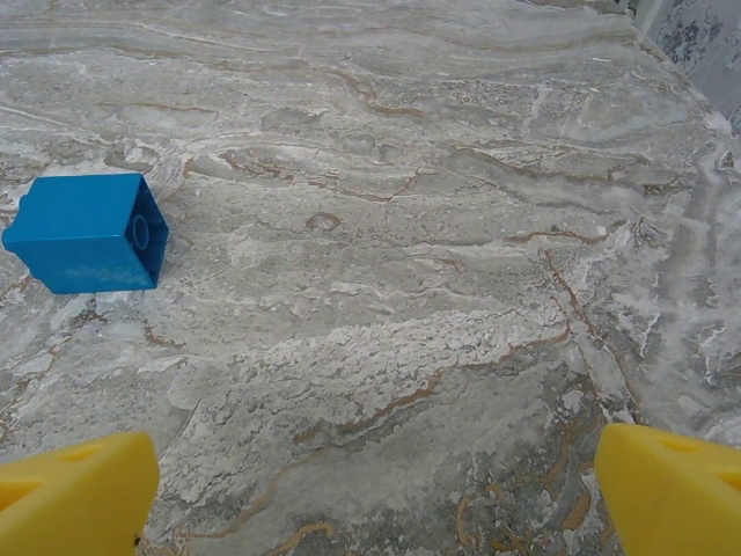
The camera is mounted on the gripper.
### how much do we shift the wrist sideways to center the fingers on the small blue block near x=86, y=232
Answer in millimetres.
96 millimetres to the left

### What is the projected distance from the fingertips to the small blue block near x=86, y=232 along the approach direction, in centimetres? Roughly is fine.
Approx. 7 centimetres

